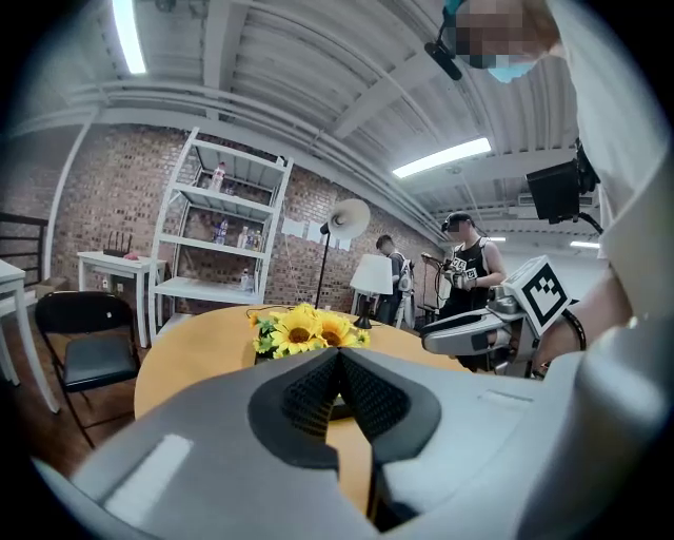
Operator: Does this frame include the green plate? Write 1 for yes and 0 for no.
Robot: 0
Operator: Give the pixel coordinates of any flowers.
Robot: (305,328)
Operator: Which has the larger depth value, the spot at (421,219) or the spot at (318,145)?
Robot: The spot at (421,219).
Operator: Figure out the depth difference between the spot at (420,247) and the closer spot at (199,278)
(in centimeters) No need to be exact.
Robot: 250 centimeters.
